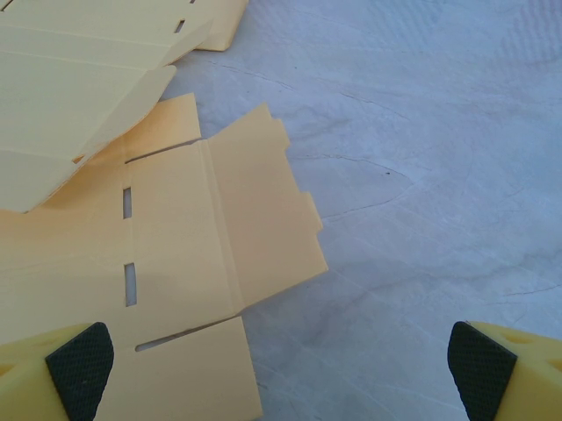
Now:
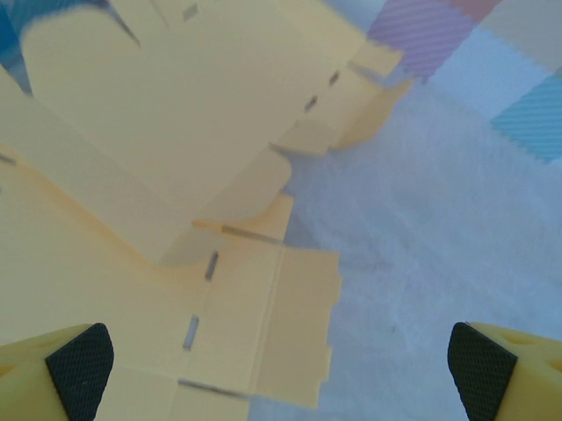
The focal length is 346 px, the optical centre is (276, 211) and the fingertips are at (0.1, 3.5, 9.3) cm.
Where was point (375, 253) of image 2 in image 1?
[323, 117]
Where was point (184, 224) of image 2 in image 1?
[64, 165]
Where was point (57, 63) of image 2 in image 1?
out of view
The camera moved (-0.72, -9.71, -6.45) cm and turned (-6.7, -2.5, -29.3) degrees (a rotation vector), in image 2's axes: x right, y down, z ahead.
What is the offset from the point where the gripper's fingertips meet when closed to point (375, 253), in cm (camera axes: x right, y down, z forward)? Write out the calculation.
Match in image 1: (323, 117)
Lens distortion: small
Without the rotation = (323, 117) rotated by (6.7, 2.5, 29.3) degrees = (392, 114)
Shift in y = 114 − 253 = -139 px
Pixels from centre = 114 − 211 = -97 px
Depth = (focal length × move down − pixels from centre × move ahead) ÷ shift = (346 × (-9.71) − (-97) × (-6.45)) ÷ (-139) = (-3359.66 − 625.65) ÷ (-139) = -3985.31 ÷ (-139) = 28.7 cm
Right of the camera = (x − centre x) × depth ÷ focal length = (375 − 276) × 28.7 ÷ 346 = 8.2 cm
Down from the camera = (y − centre y) × depth ÷ focal length = (253 − 211) × 28.7 ÷ 346 = 3.5 cm
From the fingertips = (right, down, depth) − fingertips = (8.2, 3.5, 28.7) − (0.1, 3.5, 9.3) = (8.1, 0.0, 19.4) cm
Would the fingertips close on that exact spot? no
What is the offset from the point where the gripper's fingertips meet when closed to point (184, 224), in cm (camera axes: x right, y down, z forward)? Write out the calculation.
Match in image 1: (64, 165)
Lens distortion: small
Without the rotation = (64, 165) rotated by (6.7, 2.5, 29.3) degrees = (136, 29)
Shift in y = 29 − 224 = -195 px
Pixels from centre = 29 − 211 = -182 px
Depth = (focal length × move down − pixels from centre × move ahead) ÷ shift = (346 × (-9.71) − (-182) × (-6.45)) ÷ (-195) = (-3359.66 − 1173.9) ÷ (-195) = -4533.56 ÷ (-195) = 23.2 cm
Right of the camera = (x − centre x) × depth ÷ focal length = (184 − 276) × 23.2 ÷ 346 = -6.2 cm
Down from the camera = (y − centre y) × depth ÷ focal length = (224 − 211) × 23.2 ÷ 346 = 0.9 cm
From the fingertips = (right, down, depth) − fingertips = (-6.2, 0.9, 23.2) − (0.1, 3.5, 9.3) = (-6.3, -2.6, 13.9) cm
Would the fingertips close on that exact spot? no
